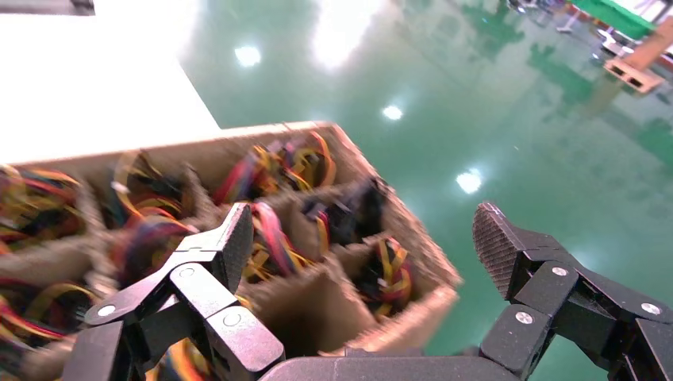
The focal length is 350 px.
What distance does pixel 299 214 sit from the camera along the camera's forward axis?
1.280ft

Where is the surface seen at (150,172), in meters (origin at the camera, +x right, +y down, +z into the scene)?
(-0.175, -0.020, 0.319)

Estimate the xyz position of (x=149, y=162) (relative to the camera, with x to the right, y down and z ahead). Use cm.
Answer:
(-17.5, -3.0, 31.8)

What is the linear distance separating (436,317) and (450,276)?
4.5 cm

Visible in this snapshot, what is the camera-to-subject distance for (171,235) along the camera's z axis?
0.982 ft

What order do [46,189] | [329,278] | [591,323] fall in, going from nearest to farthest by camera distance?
[591,323] → [46,189] → [329,278]

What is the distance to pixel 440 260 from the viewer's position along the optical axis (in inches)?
14.65

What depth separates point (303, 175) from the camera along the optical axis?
42.8 cm

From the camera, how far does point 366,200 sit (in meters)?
0.390

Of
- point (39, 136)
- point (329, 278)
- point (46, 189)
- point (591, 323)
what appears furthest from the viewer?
point (39, 136)

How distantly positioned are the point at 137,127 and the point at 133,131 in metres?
0.013

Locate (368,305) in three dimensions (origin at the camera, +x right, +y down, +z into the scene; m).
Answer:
(0.034, 0.127, 0.396)

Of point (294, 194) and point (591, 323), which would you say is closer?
point (591, 323)

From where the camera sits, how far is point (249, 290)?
317 mm

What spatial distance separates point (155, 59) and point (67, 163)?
568mm

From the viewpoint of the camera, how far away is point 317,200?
1.310ft

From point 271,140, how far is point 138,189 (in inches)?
5.66

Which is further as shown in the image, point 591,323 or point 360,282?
point 360,282

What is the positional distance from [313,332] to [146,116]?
51.2 centimetres

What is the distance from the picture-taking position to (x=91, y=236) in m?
0.281

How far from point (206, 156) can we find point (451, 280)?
0.937ft

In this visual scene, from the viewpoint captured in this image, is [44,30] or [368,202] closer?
[368,202]

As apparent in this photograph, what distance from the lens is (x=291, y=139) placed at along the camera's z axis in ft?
1.346
